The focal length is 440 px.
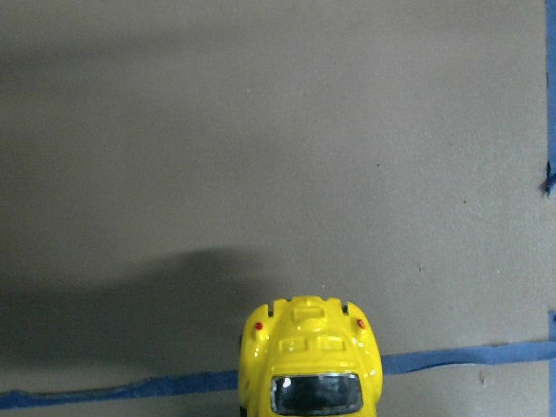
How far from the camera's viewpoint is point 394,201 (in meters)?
0.198

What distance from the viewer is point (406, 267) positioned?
0.202 metres

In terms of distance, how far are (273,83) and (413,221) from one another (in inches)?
3.46

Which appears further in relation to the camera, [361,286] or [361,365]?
[361,286]

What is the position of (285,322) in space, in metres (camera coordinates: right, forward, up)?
(0.002, 0.130, -0.034)

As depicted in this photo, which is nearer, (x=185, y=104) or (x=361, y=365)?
(x=361, y=365)

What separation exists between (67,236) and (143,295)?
0.043 meters

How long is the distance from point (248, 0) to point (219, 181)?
0.254 feet

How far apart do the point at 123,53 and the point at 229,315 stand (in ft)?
0.407

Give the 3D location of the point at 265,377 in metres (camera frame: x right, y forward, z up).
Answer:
(-0.003, 0.121, -0.047)

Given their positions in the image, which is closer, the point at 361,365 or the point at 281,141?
the point at 361,365

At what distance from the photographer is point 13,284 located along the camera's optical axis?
0.196 m

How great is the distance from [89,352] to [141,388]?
0.029 m

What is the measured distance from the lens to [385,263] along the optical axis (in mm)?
201

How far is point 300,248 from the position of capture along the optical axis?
19.9 centimetres

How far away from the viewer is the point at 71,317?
19.9cm

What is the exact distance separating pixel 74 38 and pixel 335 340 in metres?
0.161

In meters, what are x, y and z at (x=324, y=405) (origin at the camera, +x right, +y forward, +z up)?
(0.012, 0.115, -0.052)

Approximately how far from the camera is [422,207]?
19.9 cm

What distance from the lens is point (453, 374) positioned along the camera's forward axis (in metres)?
0.210

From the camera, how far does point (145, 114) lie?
0.189 meters
